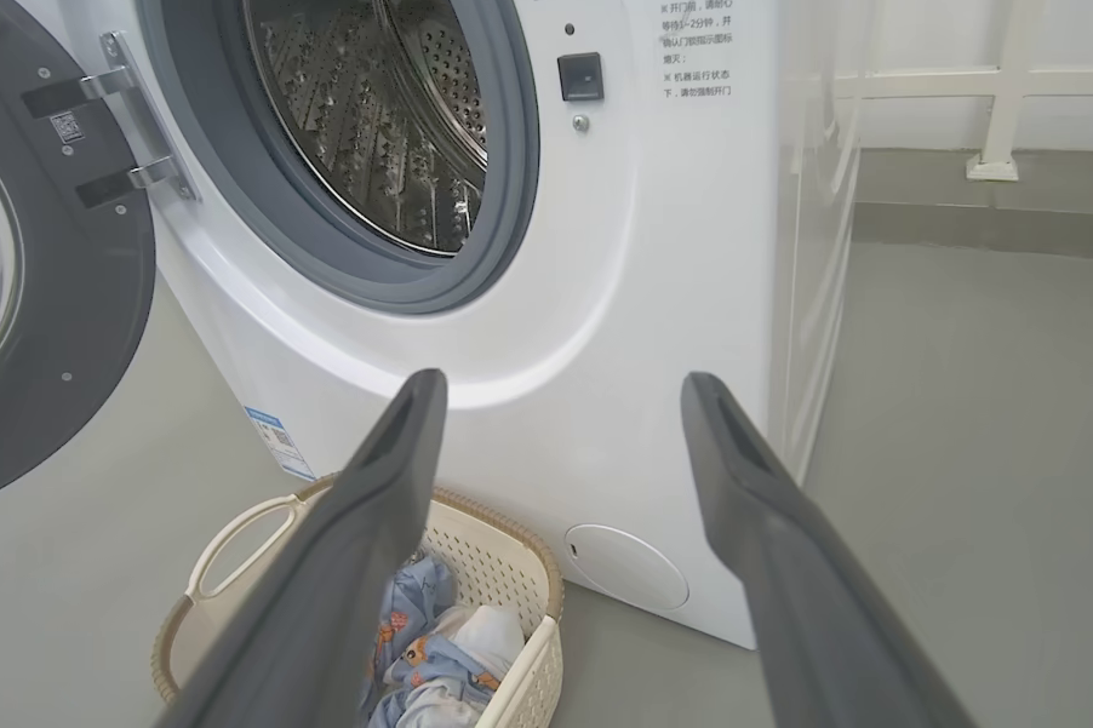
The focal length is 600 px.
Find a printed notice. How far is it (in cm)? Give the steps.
Position in the image: (694, 57)
Opposite edges: (660, 37), (734, 38)
Apparent span = √((734 - 660)² + (38 - 37)²) = 74 px
Actual span ≈ 3.0 cm
Distance from the camera = focal length × actual span / apparent span = 600 × 3.0 / 74 = 24.3 cm
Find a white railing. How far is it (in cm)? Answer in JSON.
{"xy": [1007, 81], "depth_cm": 90.7}
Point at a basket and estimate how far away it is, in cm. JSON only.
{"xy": [501, 560], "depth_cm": 51.1}
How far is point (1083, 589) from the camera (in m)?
0.489
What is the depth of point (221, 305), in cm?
57.8
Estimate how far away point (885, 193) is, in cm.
100.5
